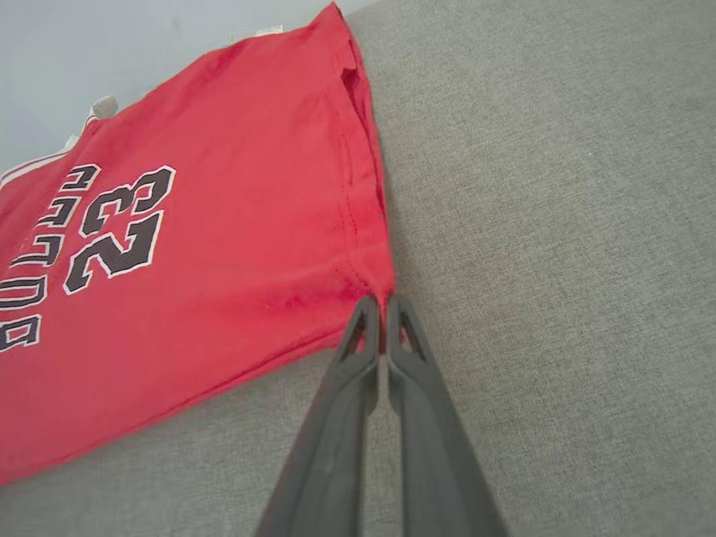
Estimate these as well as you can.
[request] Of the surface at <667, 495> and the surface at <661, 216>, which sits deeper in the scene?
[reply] The surface at <661, 216>
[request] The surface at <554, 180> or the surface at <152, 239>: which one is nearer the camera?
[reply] The surface at <554, 180>
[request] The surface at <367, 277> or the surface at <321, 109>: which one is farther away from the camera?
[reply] The surface at <321, 109>
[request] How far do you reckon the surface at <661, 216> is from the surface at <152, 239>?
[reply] ~276 mm
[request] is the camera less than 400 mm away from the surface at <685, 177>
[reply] Yes
